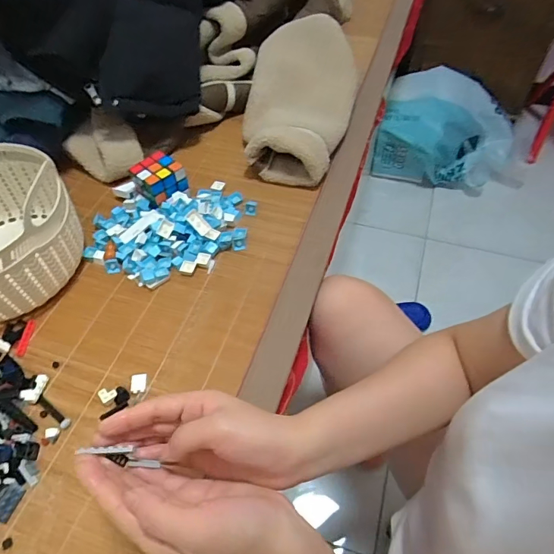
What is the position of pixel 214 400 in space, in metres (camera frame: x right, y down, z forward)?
(-0.049, 0.096, 0.333)

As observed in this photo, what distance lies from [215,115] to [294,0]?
1.246ft

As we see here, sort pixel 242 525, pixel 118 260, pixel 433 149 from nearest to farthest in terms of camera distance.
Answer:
1. pixel 242 525
2. pixel 118 260
3. pixel 433 149

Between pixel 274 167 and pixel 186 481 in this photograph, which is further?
pixel 274 167

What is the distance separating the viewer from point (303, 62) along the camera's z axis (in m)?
0.809

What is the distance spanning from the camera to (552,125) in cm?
142.8

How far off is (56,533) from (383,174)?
1.286 meters

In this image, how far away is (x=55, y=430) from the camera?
0.453 m

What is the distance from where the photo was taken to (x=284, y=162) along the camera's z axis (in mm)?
674

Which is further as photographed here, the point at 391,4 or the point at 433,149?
the point at 433,149

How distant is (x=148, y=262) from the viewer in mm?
589

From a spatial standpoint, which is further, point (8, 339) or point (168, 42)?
point (168, 42)

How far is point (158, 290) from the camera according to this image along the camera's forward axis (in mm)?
565

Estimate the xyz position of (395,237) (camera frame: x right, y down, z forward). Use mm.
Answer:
(354, -117, 1273)

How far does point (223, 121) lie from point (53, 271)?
44.1 cm

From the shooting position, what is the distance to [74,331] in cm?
53.6

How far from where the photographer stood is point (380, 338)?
0.546 m

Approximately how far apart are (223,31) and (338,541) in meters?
0.988

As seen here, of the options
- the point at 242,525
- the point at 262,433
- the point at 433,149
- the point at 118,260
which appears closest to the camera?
the point at 242,525

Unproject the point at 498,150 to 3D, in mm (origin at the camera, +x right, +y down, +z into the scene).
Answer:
(731, -418, 1410)

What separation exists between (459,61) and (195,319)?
5.002 ft

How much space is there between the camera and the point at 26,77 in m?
0.624

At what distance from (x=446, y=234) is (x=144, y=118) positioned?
93.8 centimetres
